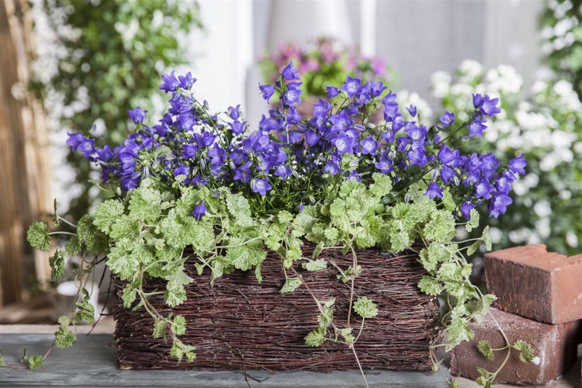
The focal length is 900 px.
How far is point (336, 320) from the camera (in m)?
1.069
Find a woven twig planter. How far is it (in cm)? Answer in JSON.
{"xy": [289, 319], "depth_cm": 107.1}
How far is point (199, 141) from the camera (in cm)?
105.2
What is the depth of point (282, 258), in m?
1.038
